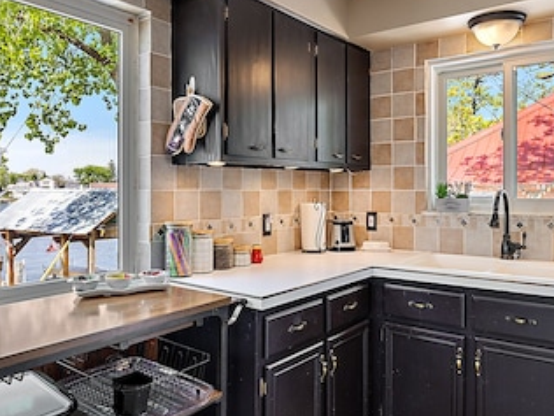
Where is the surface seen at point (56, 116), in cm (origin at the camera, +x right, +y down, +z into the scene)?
(-93, -39, 221)

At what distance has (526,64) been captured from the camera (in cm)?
288

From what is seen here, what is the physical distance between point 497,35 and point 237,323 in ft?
6.47

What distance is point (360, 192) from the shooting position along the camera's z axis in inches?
138

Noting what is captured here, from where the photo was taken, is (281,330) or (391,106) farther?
(391,106)

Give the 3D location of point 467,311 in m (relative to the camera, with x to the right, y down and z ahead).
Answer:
(0.88, 0.47, 2.39)

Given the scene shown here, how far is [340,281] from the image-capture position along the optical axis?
2.44m

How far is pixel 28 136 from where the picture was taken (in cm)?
211

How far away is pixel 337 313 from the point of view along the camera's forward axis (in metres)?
2.46

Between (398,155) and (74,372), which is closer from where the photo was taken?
(74,372)

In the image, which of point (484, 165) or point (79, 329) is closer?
point (79, 329)

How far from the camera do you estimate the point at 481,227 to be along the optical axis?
9.85ft

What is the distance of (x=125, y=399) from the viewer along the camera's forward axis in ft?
5.64

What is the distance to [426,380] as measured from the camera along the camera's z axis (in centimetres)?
253

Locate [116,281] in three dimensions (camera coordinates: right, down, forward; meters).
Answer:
(-0.61, 0.28, 2.02)

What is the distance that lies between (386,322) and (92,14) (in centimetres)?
201

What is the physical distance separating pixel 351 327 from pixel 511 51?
179 centimetres

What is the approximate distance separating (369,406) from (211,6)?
213cm

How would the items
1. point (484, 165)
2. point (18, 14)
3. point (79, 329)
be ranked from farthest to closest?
point (484, 165) → point (18, 14) → point (79, 329)

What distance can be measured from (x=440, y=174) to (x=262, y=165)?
1255 millimetres

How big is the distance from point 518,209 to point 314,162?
1.19m

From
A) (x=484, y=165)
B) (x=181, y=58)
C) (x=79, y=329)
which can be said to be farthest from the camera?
(x=484, y=165)

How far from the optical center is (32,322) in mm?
1653
